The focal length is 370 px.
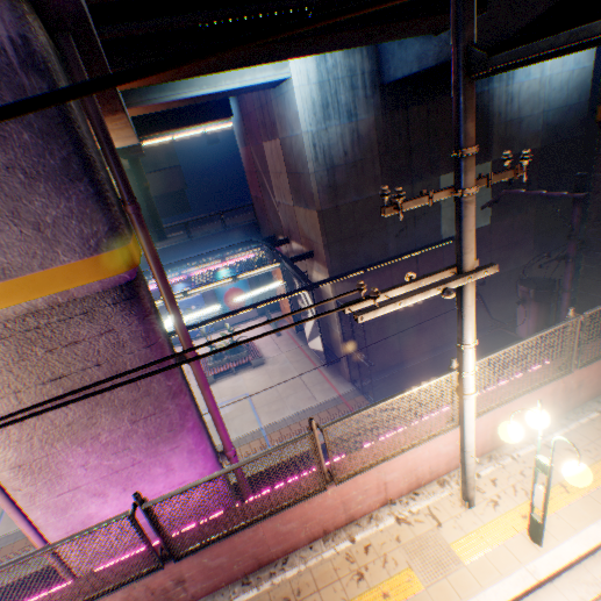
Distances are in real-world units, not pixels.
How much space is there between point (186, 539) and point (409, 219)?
1609cm

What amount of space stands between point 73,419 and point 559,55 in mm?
14066

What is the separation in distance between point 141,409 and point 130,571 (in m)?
2.27

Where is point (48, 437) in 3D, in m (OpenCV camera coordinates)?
(-3.85, 2.11, 5.54)

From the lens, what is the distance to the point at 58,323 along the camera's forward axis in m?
5.15

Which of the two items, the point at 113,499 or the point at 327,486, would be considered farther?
the point at 113,499

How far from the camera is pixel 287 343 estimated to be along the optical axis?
24818 millimetres

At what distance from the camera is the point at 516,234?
20.3m

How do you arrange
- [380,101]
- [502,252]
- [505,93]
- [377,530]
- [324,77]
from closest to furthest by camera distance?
[377,530] → [324,77] → [380,101] → [505,93] → [502,252]

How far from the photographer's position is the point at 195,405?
7074 mm

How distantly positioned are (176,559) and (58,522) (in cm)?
256

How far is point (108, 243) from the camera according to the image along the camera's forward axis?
5.07 m

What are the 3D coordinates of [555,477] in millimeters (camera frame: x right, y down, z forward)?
(4320, 3014, 6100)

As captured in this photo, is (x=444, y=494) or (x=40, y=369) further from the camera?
(x=444, y=494)

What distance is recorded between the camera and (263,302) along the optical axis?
48.1 ft

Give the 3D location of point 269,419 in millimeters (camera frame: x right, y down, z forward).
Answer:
(-1564, 5963, 18142)

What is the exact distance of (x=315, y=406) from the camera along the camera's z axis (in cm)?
1834

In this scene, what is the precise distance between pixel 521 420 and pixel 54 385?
26.0ft

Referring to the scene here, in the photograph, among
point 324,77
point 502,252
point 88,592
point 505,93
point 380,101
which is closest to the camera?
point 88,592

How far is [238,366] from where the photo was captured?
76.5 feet

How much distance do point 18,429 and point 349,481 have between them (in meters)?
5.05

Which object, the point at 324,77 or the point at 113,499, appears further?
the point at 324,77

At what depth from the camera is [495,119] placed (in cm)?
1772
